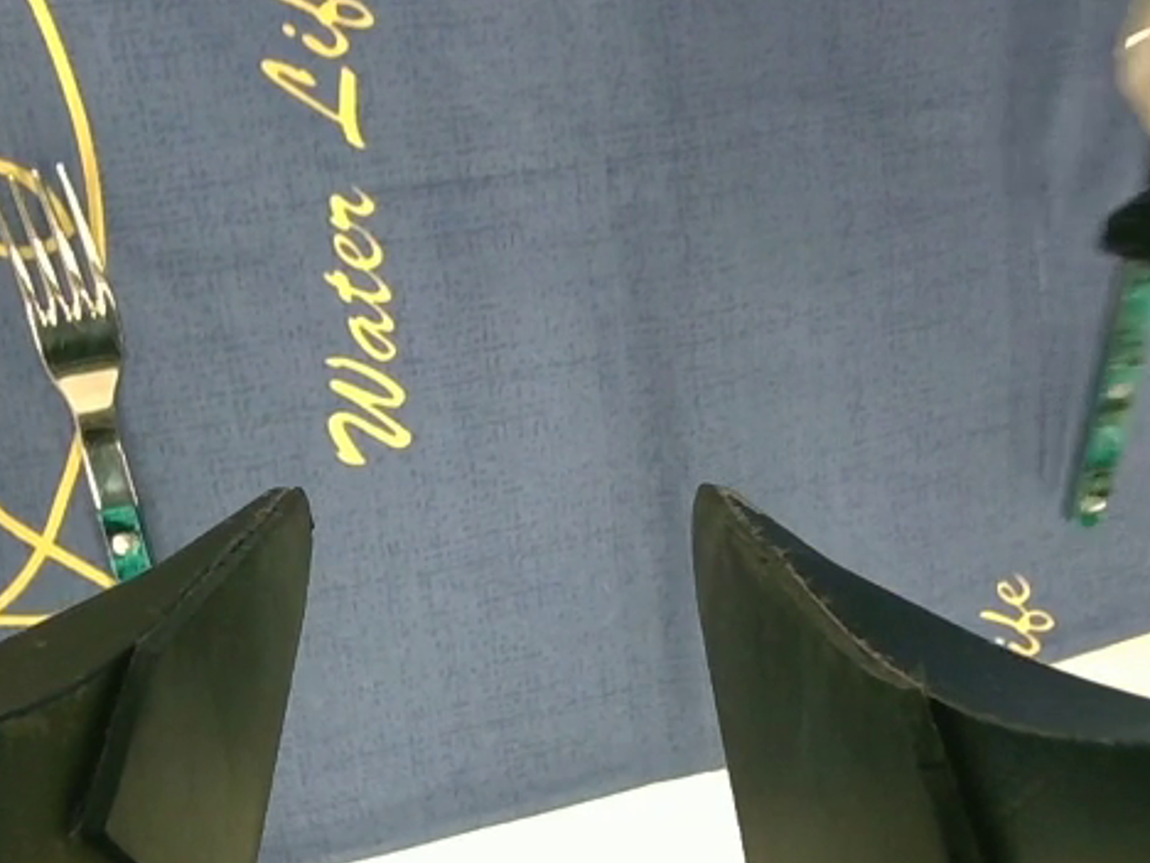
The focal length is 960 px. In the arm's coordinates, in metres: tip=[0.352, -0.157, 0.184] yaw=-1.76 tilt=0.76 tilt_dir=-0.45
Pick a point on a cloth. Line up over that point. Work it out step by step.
Cloth: pixel (716, 165)
Going straight down, the gripper lands at: (383, 379)
Gap right in the picture ≈ 0.109 m
Gap up in the picture ≈ 0.067 m
Picture right, in the arm's axes = (cos(yaw), sin(yaw)) = (cos(-1.76), sin(-1.76)) = (-0.188, -0.982)
Picture up, in the arm's axes = (-sin(yaw), cos(yaw)) = (0.982, -0.188)
Move = gap right × picture right + gap up × picture up = 0.109 × (-0.188, -0.982) + 0.067 × (0.982, -0.188) = (0.045, -0.120) m
New position = tip + move = (0.352, -0.157) + (0.045, -0.120) = (0.397, -0.277) m
Distance to move = √(0.045² + (-0.120)²) = 0.128 m
Lined up already (within 0.02 m)? 0.128 ≥ 0.02, so no
